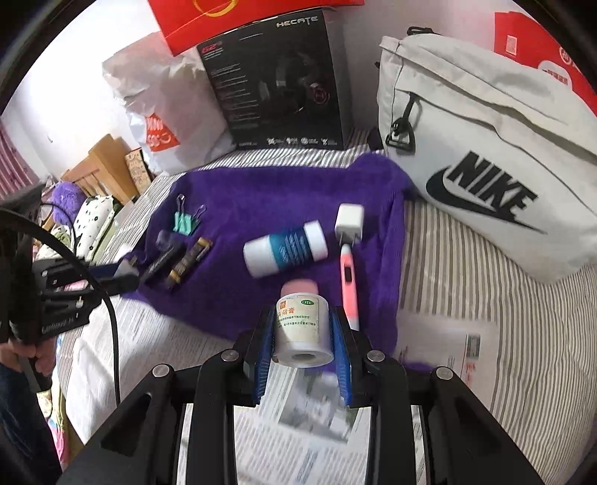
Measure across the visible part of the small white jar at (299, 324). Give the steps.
True span ≈ 2.5 cm
Edges: (275, 324), (329, 324)
Span in pixels = 329 − 275 = 54 px
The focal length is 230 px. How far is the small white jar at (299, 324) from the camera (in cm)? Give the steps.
Distance = focal length × true span ÷ span in pixels = 230 × 2.5 ÷ 54 = 10.6 cm
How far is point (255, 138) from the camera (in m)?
0.38
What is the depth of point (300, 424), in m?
0.15
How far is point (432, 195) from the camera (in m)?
0.22
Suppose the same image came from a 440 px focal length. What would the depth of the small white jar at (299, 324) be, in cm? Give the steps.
Distance = focal length × true span ÷ span in pixels = 440 × 2.5 ÷ 54 = 20.4 cm
